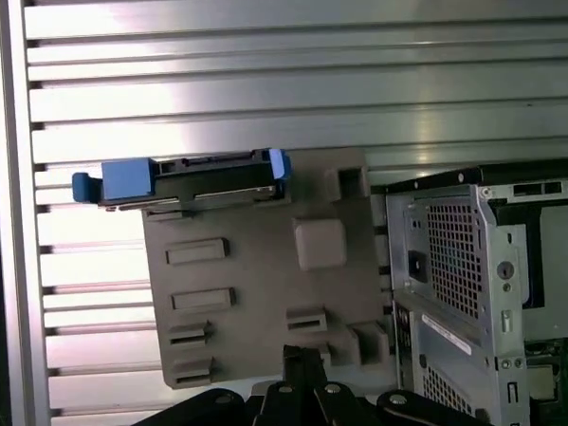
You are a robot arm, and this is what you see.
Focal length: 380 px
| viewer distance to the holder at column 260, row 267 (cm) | 35.7 |
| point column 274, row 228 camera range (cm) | 35.8 |
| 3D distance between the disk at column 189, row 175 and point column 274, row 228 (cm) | 15.9 |
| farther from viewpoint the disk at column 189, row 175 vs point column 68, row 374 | point column 68, row 374 |
